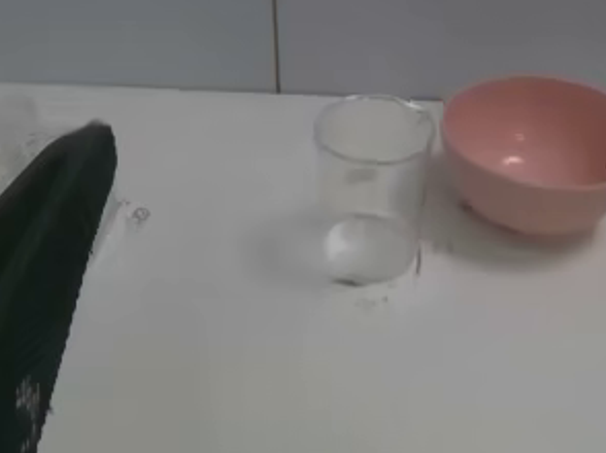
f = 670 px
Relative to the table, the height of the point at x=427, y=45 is 5.2cm.
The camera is 34.3cm above the table.
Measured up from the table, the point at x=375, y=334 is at 0.0cm.
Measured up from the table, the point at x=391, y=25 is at 7.1cm.
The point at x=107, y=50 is 3.4cm above the table.
